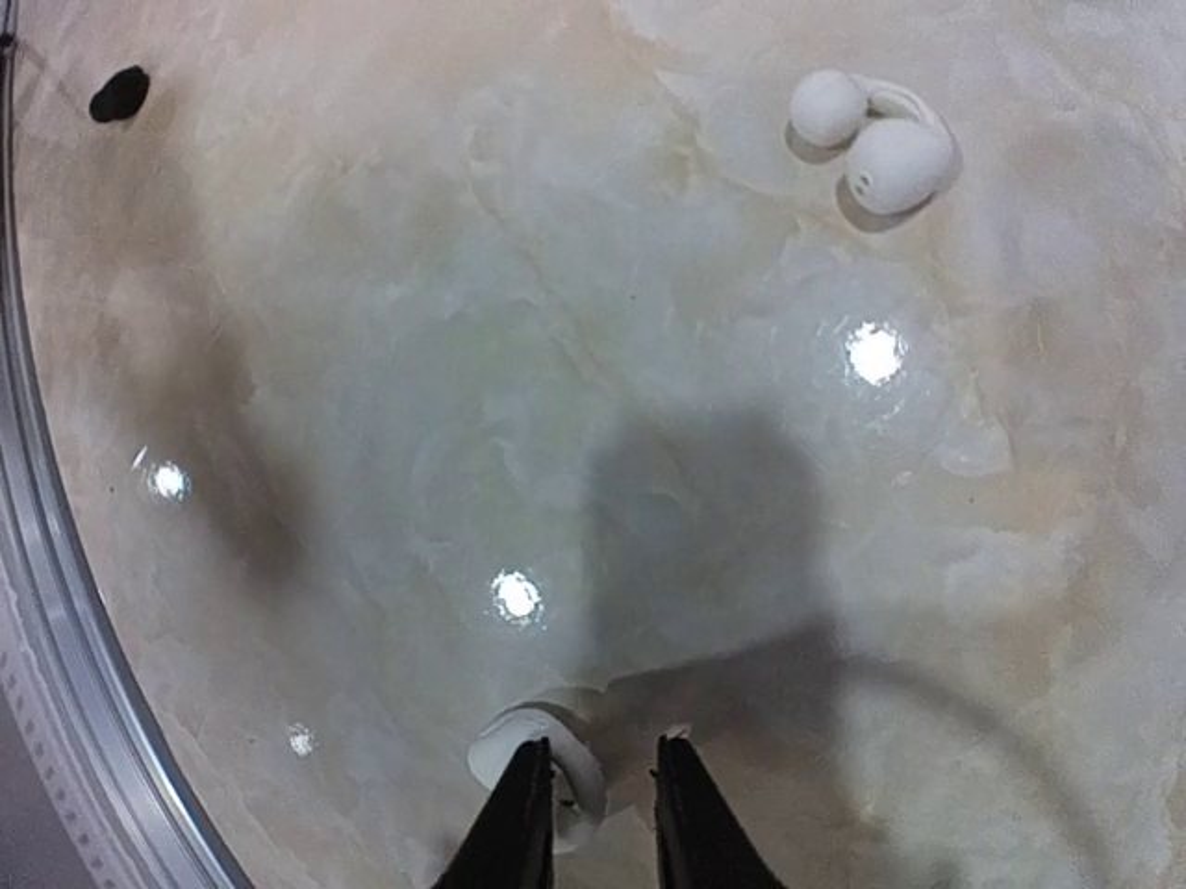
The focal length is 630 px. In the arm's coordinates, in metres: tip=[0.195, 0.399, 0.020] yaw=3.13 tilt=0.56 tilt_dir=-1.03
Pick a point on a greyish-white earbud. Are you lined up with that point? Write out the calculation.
Greyish-white earbud: pixel (899, 162)
Where the gripper would land: (621, 741)
Error right in the picture: about 0.050 m
Error up in the picture: about 0.097 m
Picture right, in the arm's axes = (cos(yaw), sin(yaw)) = (cos(3.13), sin(3.13)) = (-1.000, 0.012)
Picture up, in the arm's axes = (-sin(yaw), cos(yaw)) = (-0.012, -1.000)
Move = error right * picture right + error up * picture up = 0.050 * (-1.000, 0.012) + 0.097 * (-0.012, -1.000) = (-0.051, -0.096) m
New position = tip + move = (0.195, 0.399) + (-0.051, -0.096) = (0.144, 0.303) m
Length of the move = sqrt((-0.051)^2 + (-0.096)^2) = 0.109 m
Lined up (within 0.02 m)? 0.109 >= 0.02, so no
